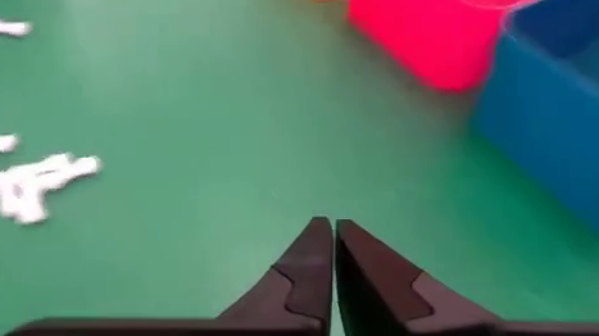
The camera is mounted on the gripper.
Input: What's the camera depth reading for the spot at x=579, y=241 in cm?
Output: 21.1 centimetres
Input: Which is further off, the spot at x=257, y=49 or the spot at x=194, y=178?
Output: the spot at x=257, y=49
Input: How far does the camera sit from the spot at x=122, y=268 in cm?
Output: 18.4 centimetres
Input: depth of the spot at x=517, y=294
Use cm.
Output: 19.1 centimetres
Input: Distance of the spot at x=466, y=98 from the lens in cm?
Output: 27.1 centimetres
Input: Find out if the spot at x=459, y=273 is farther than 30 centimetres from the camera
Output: no
